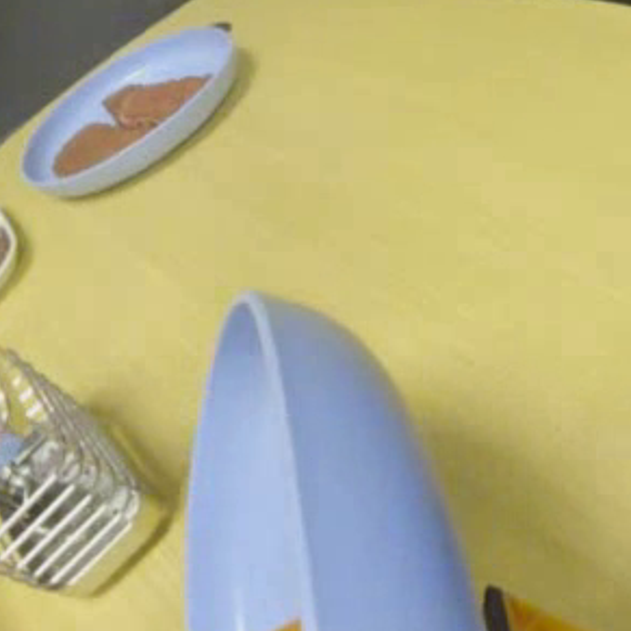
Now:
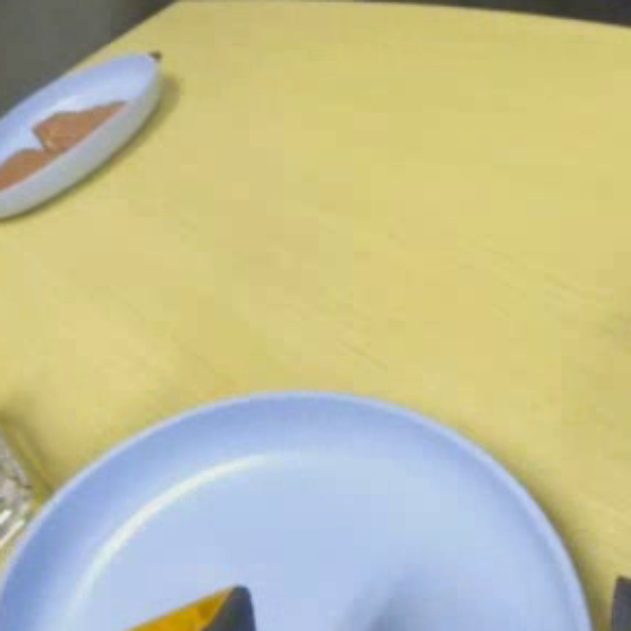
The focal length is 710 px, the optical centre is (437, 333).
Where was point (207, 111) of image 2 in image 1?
[285, 92]
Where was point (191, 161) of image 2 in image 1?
[275, 146]
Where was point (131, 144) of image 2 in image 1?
[209, 124]
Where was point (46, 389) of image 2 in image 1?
[140, 380]
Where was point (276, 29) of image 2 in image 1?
[352, 6]
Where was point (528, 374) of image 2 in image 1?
[628, 387]
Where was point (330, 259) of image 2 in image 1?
[429, 259]
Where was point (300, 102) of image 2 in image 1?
[384, 88]
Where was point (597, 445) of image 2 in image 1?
out of view
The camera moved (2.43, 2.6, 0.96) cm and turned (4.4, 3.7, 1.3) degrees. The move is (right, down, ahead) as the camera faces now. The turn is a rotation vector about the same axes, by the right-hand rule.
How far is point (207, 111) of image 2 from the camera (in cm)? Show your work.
Same point in image 1: (285, 92)
Lens distortion: too large to triangulate
Depth by eye ≈ 48.2 cm
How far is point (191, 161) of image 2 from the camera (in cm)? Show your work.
Same point in image 1: (275, 146)
Lens distortion: too large to triangulate
Depth by eye ≈ 44.0 cm
